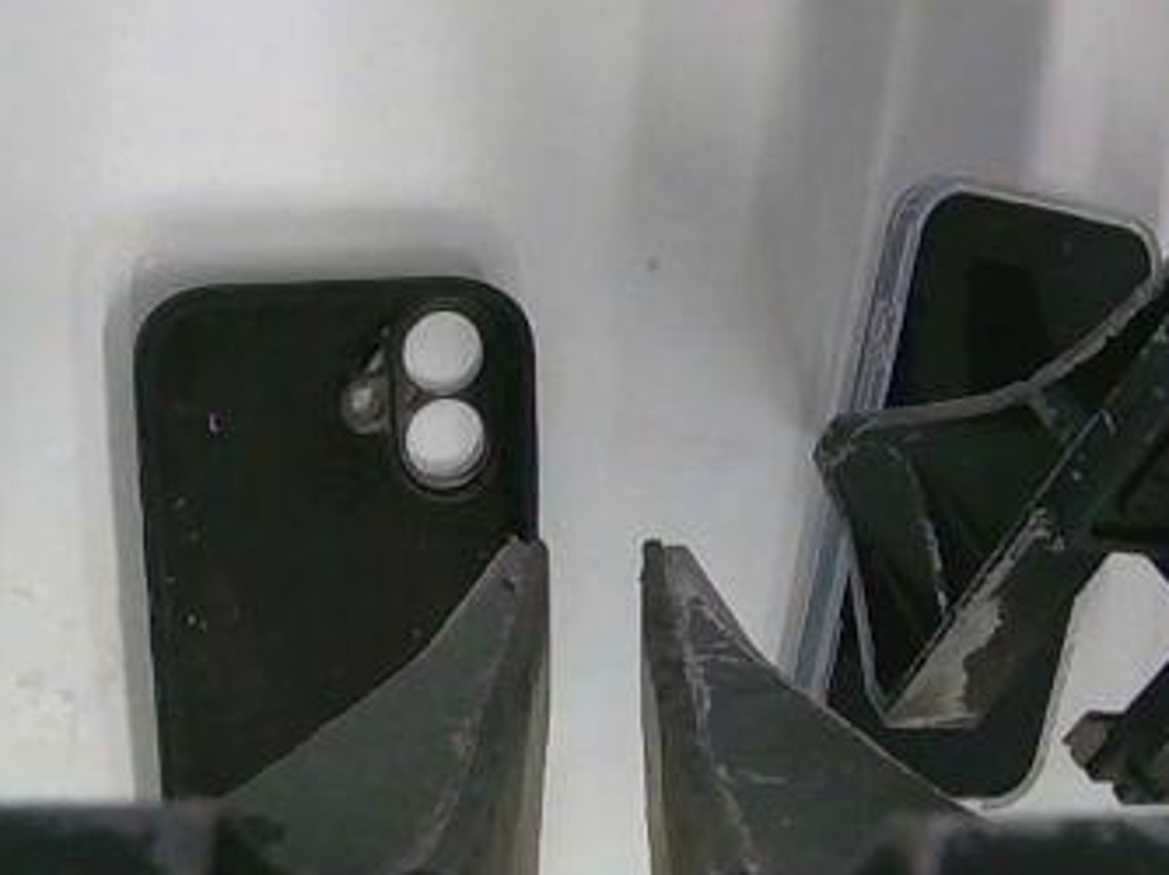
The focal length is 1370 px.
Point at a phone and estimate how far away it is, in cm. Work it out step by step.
Location: (337, 428)
Endpoints: (146, 545), (538, 525)
Size in the image = sqrt((538 - 146)^2 + (545 - 525)^2) = 393 px
Physical size ≈ 7.7 cm
Depth = focal length * physical size / size in the image = 1370 * 7.7 / 393 = 26.8 cm
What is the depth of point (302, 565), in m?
0.265
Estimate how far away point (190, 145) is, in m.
0.249
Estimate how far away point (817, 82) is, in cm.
29.7
